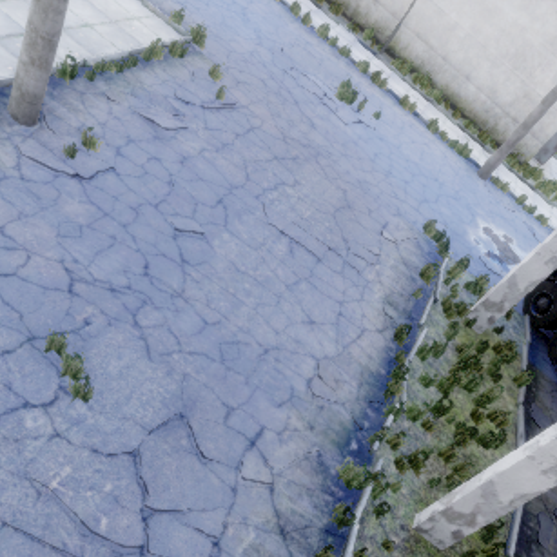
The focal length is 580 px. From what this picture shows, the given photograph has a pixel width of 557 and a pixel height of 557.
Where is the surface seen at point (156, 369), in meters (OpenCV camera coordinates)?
(-1.71, 1.32, 8.09)

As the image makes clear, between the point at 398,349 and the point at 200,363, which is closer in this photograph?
the point at 200,363

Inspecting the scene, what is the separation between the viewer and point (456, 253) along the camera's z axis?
1718cm

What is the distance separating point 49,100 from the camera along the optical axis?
11629 millimetres

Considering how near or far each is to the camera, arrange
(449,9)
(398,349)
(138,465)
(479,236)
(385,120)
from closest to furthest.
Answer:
(138,465)
(398,349)
(479,236)
(385,120)
(449,9)

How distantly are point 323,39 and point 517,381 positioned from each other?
639 inches

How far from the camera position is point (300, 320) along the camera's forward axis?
10.9m

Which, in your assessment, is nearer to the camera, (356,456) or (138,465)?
(138,465)

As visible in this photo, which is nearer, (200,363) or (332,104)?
(200,363)

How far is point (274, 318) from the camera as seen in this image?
1050cm

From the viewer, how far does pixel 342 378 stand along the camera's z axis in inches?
403

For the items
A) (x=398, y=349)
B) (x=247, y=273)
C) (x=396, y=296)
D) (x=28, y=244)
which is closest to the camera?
(x=28, y=244)

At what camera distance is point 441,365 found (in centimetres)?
1240

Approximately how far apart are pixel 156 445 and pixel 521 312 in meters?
12.9

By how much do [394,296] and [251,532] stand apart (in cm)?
747

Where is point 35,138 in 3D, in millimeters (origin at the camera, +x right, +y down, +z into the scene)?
(-4099, -2217, 10536)

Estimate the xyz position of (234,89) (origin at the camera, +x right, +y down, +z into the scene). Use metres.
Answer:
(-1.14, -4.71, 16.60)

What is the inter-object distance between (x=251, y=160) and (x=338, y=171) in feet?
10.6

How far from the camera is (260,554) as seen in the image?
22.4 feet

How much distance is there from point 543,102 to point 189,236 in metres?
16.5

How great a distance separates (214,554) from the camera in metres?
6.52

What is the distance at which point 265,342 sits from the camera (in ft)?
32.5

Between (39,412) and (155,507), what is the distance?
5.86 feet
